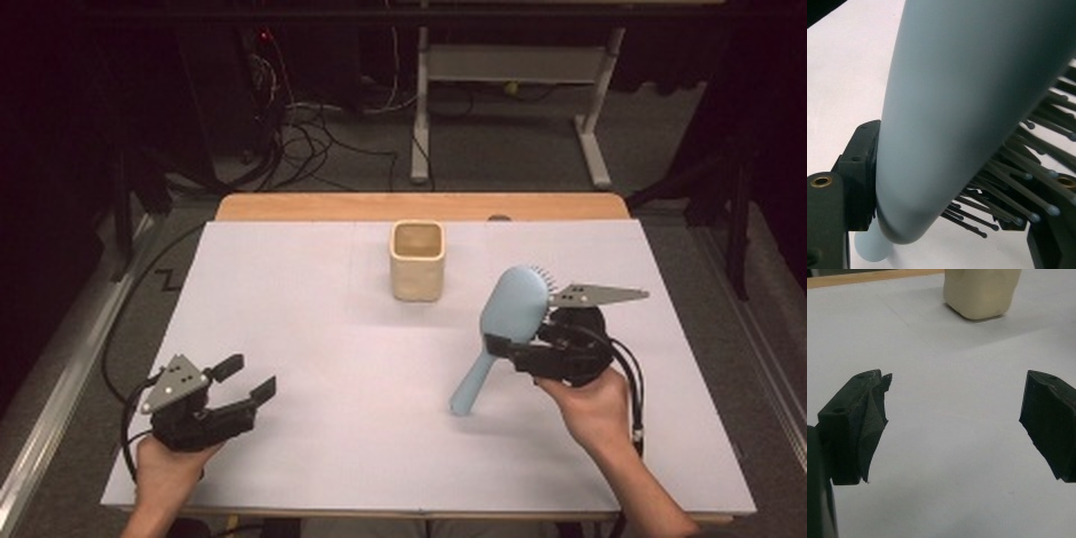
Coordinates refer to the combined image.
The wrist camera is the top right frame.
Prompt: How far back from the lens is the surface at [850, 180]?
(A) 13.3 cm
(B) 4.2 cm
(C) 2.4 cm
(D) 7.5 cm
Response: (D) 7.5 cm

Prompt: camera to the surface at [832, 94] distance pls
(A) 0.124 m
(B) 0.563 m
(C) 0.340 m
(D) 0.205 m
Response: (C) 0.340 m

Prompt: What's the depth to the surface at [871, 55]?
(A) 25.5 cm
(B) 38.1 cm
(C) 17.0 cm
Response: (B) 38.1 cm

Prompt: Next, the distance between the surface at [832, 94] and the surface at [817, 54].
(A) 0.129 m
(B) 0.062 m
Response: (A) 0.129 m

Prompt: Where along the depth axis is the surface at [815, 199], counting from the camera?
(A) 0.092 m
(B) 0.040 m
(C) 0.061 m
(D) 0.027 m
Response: (C) 0.061 m

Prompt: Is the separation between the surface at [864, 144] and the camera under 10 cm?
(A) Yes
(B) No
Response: (A) Yes

